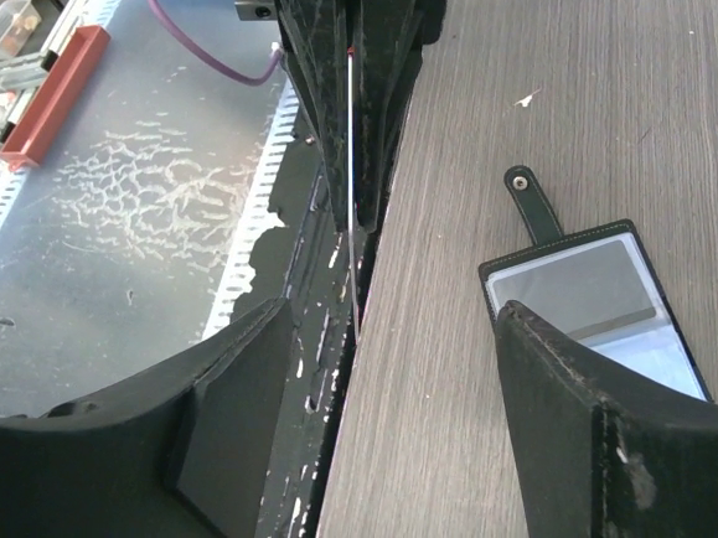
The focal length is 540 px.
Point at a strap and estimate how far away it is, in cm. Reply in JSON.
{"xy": [521, 184], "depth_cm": 36.6}
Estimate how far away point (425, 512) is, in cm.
31.3
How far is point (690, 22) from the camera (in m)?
0.397
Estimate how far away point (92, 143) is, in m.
0.604
